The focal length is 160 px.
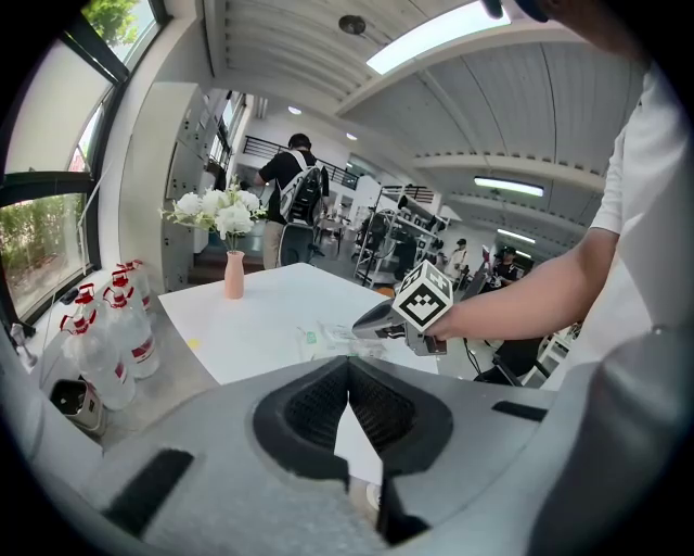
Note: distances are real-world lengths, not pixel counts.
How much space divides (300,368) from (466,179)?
173.09 inches

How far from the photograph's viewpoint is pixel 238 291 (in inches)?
16.77

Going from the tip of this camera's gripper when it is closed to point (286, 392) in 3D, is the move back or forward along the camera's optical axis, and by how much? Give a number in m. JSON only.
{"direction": "back", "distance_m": 0.052}

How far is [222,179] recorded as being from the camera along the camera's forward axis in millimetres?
2677

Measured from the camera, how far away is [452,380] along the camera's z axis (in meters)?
0.060

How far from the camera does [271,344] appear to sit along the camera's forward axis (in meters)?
0.321

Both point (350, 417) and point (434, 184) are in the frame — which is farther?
point (434, 184)

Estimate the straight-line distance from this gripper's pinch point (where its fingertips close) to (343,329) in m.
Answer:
0.304

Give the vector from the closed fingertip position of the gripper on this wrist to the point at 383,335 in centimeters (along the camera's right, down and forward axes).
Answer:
(5.9, 5.6, 17.3)

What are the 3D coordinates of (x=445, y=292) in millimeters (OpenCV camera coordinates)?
(144, 26, 217)

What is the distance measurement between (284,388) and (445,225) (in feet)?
15.244

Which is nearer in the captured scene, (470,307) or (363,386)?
(363,386)

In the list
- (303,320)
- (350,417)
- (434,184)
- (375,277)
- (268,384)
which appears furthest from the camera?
(434,184)

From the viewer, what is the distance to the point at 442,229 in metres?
3.840

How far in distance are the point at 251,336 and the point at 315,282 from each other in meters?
0.414

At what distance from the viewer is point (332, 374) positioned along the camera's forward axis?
83 mm

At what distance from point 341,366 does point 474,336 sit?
26.3 centimetres

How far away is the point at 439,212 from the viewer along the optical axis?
4117mm

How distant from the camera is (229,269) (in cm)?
40.0

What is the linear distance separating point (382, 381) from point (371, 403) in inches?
0.73

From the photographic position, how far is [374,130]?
2489 mm

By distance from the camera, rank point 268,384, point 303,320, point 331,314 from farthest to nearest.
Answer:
point 331,314, point 303,320, point 268,384

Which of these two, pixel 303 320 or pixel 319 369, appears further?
pixel 303 320

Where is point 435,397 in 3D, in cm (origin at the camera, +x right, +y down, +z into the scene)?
(3.5, 4.8, 5.0)

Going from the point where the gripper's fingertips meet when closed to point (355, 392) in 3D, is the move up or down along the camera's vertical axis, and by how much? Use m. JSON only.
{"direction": "down", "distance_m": 0.021}

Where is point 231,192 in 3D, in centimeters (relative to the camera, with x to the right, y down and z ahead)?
(-26.8, -19.2, 31.3)

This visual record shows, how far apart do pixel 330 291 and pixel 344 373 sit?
58.4 cm
